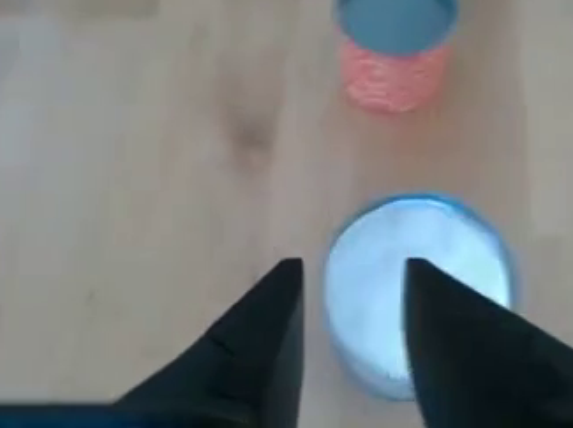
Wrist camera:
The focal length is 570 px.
If the robot collected items in top-down order as shown in the photo, which of the orange-red patterned can at pixel [395, 39] or the white can at pixel [369, 282] would be collected earlier?
The orange-red patterned can
Using top-left origin pixel coordinates, which of the orange-red patterned can at pixel [395, 39] or the white can at pixel [369, 282] has the minimum vertical coordinate?
The orange-red patterned can
